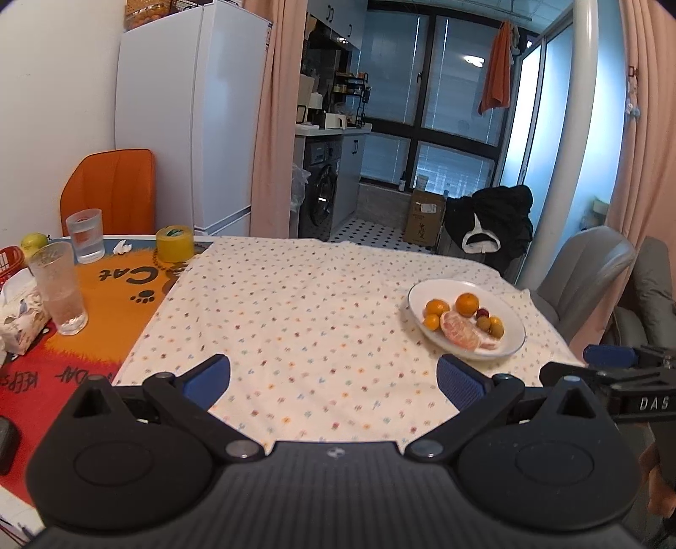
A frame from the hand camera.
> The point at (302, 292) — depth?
52.4 centimetres
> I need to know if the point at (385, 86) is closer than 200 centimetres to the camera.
Nope
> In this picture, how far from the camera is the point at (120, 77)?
84.9 centimetres
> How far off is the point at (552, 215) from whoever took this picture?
116.6 centimetres
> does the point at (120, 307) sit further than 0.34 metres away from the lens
Yep
